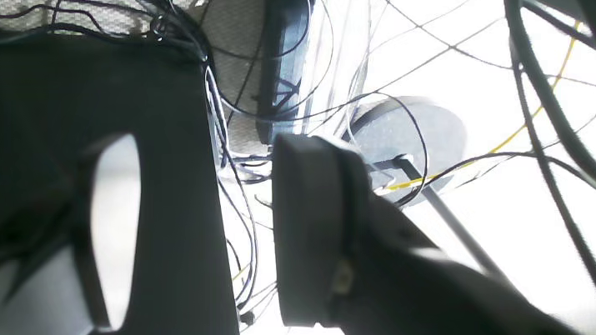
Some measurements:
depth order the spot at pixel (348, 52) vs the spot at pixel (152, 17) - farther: spot at pixel (348, 52)
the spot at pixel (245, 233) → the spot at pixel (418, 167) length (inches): 13
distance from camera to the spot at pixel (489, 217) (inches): 37
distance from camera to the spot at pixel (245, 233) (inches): 28
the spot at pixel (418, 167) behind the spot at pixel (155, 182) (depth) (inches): 20
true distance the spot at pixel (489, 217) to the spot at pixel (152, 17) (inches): 28
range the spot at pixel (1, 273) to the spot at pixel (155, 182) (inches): 11
